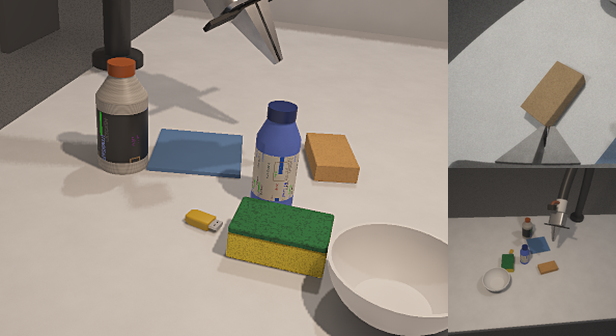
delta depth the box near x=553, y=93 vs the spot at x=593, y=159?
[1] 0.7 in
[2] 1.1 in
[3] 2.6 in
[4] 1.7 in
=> [4] 1.7 in
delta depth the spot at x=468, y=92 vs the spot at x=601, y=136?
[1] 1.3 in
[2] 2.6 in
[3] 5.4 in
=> [3] 5.4 in
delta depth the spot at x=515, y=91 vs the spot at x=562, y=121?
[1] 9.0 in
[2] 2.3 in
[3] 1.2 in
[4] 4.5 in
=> [2] 2.3 in
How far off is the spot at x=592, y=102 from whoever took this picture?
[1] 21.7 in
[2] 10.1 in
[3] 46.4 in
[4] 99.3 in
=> [2] 10.1 in
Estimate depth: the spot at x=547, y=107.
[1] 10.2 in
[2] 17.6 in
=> [1] 10.2 in
